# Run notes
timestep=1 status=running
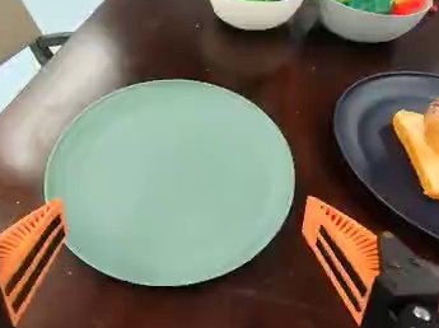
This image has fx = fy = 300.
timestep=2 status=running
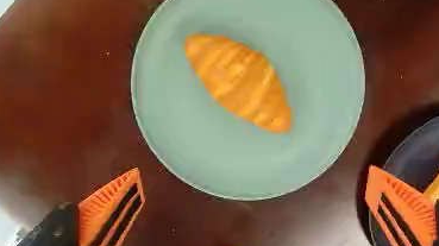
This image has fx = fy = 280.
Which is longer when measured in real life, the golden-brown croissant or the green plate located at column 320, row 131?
The green plate.
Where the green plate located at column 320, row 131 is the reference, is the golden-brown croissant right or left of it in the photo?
Left.
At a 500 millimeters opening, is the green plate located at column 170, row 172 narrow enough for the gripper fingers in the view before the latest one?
Yes.
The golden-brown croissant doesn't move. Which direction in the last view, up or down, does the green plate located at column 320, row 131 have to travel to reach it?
Up.
